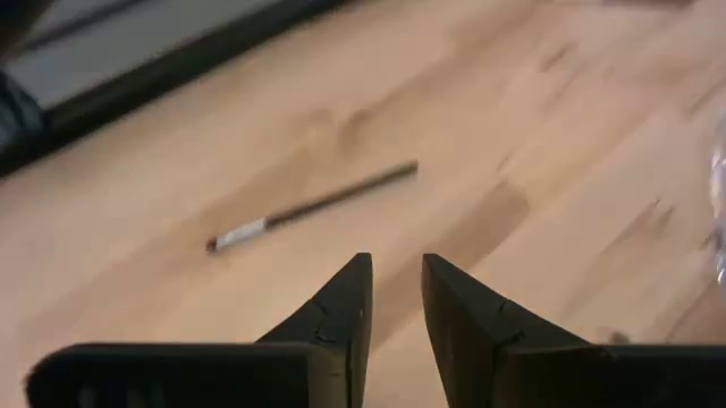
Does the thin brush at pixel 312,204 lie closer than 250 millimeters to the tips of the claw? Yes or no?
Answer:
Yes
